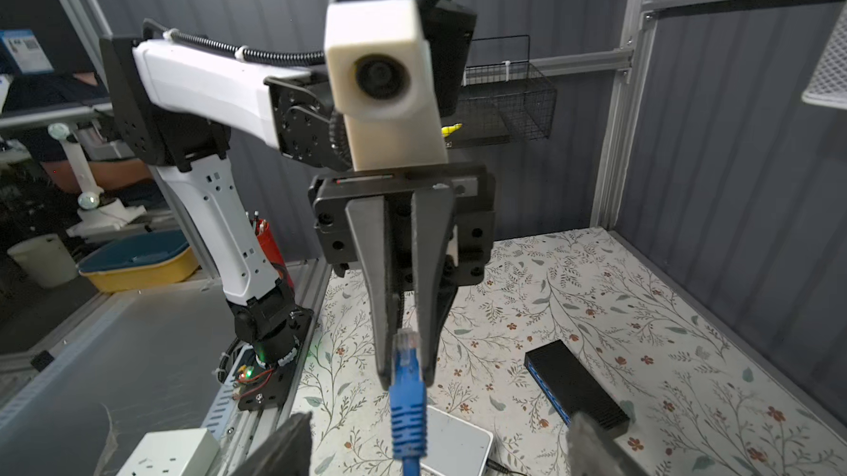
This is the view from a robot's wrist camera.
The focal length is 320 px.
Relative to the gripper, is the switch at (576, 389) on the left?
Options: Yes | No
No
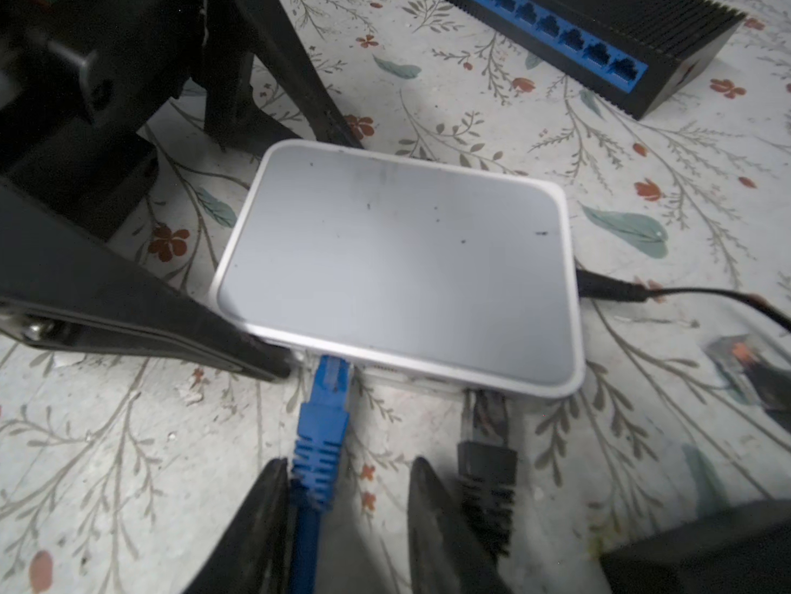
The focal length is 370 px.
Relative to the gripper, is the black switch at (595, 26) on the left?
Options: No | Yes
No
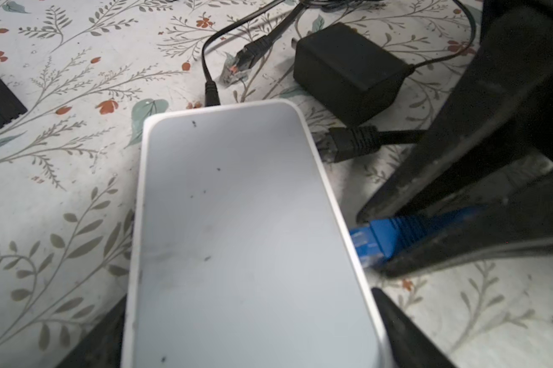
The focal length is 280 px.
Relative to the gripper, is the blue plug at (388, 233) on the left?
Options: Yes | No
No
